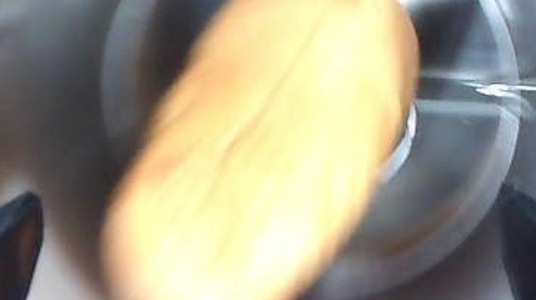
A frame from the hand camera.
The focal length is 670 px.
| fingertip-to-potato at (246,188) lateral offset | 0.6 cm to the left |
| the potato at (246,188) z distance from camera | 14.1 cm |
